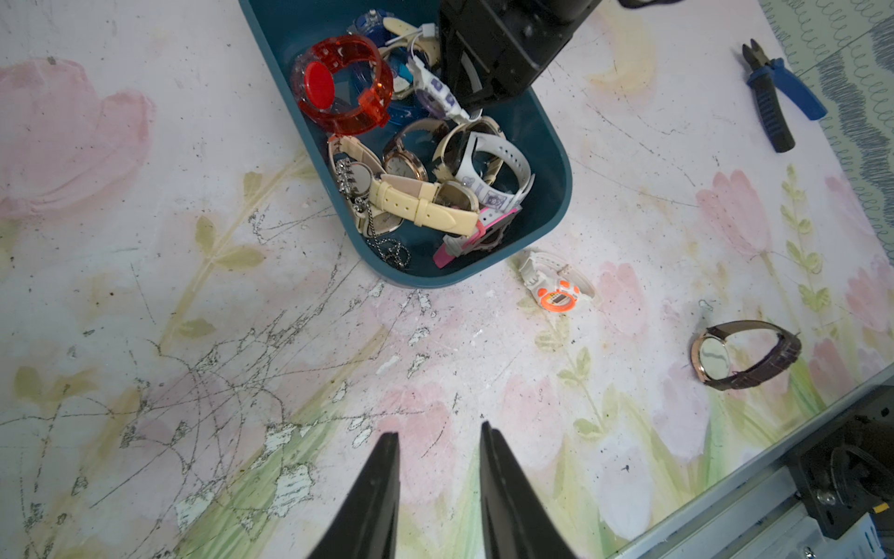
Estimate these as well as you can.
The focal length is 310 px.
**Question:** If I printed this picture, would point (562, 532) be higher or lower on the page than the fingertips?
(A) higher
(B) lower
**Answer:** B

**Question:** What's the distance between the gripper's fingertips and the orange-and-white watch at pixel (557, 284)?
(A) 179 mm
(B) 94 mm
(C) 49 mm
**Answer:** A

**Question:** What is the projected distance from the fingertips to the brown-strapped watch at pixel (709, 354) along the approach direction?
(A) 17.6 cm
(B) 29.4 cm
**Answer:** A

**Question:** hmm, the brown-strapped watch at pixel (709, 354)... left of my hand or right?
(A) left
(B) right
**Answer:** B

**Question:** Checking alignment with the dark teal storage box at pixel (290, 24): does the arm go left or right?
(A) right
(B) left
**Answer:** B

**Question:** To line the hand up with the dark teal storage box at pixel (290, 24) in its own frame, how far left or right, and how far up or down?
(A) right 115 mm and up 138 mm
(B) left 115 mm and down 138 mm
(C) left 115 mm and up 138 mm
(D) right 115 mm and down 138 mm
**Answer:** C

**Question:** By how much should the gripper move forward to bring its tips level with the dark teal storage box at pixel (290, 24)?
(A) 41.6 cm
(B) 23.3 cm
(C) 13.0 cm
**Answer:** B

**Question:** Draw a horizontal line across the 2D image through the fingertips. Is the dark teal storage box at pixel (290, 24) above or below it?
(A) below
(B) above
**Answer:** B

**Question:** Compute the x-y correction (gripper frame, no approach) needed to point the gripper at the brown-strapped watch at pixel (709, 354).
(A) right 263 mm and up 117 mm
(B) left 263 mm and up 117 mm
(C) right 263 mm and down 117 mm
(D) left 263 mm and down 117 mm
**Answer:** C

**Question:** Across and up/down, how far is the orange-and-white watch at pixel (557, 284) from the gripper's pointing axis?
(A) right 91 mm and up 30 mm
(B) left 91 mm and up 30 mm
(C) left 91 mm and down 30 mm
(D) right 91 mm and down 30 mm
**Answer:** D

